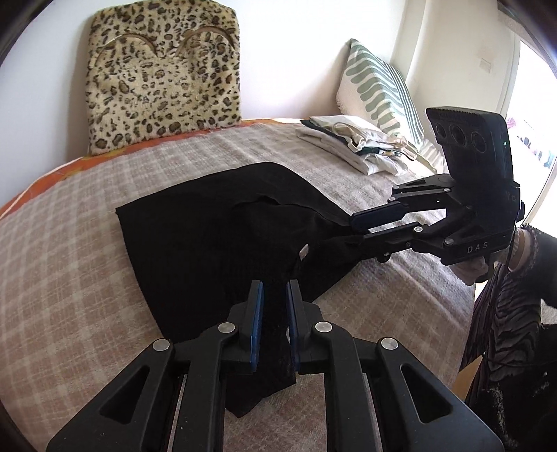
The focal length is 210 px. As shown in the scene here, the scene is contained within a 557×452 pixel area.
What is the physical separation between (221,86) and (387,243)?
47.5 cm

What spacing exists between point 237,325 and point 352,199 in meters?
0.283

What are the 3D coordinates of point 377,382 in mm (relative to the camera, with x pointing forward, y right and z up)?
(53, 35, -52)

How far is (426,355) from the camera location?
0.481ft

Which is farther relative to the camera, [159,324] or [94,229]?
[94,229]

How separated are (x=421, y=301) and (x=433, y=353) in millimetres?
66

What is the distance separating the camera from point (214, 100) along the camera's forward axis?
1.334ft

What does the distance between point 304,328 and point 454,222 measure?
13.8cm

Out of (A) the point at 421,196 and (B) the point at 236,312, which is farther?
(A) the point at 421,196

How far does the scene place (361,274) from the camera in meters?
0.210

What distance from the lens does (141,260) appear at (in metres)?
0.161

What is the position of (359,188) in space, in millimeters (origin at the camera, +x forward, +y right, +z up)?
(343, 144, 74)

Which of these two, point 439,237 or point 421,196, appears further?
point 421,196

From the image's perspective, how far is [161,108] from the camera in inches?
13.75

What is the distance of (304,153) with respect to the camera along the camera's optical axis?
0.400 meters

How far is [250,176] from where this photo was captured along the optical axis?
278mm

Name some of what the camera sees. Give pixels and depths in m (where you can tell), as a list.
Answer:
- black garment (209,226): 0.199 m
- checked bed cover (70,243)
- leopard-print cushion (164,77): 0.320 m
- green-striped pillow (379,83): 0.643 m

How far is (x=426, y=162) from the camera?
1.976 ft
